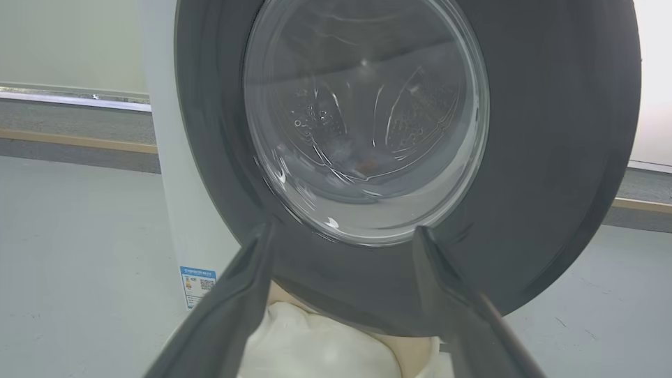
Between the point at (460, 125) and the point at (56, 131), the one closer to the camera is the point at (460, 125).
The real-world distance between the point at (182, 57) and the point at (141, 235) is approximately 29.0 inches.
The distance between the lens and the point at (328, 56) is 19.1 inches.
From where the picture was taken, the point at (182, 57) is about 17.0 inches away.
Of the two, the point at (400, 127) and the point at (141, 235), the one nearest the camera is the point at (400, 127).
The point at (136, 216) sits 42.6 inches from the camera.
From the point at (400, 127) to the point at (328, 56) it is 5.7 inches.
